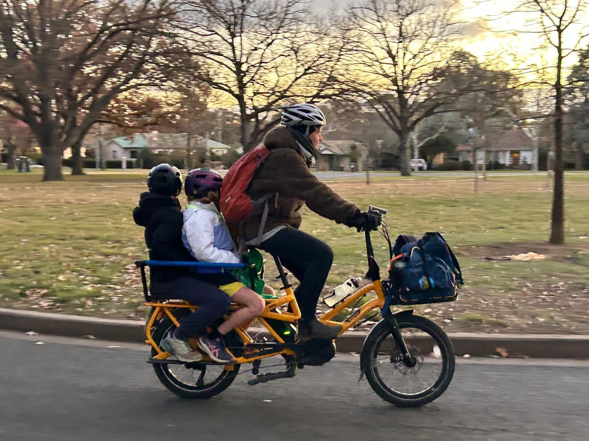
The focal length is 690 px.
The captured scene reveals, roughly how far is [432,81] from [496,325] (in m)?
18.2

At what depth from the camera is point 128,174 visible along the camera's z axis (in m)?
56.8

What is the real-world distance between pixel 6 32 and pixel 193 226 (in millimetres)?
11371

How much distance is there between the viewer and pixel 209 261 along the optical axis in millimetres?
4316

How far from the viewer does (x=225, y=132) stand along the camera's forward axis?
43344 millimetres

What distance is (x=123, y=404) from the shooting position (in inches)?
175

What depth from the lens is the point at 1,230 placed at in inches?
522

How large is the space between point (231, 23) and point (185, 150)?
169ft

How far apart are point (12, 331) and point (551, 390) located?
15.7 feet

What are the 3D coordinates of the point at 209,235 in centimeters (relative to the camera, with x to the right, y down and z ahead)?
(-54, 9, 431)

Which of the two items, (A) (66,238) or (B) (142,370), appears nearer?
(B) (142,370)

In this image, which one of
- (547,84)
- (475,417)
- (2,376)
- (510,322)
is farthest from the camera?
(547,84)

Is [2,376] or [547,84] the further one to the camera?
[547,84]

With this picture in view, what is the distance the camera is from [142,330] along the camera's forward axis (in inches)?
241

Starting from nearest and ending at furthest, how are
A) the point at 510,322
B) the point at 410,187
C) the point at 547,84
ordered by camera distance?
the point at 510,322 → the point at 547,84 → the point at 410,187

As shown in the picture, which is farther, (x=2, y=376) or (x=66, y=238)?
(x=66, y=238)

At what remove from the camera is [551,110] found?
10398 millimetres

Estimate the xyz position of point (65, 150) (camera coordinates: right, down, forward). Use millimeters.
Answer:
(-13287, -4079, 39688)

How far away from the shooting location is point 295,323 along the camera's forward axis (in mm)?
4535

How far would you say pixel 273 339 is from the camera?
4.54 metres

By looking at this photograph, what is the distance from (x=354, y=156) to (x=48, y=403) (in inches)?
2937

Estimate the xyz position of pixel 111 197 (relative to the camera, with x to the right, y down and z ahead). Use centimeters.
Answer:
(-652, -83, 2436)

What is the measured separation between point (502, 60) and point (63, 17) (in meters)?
10.8
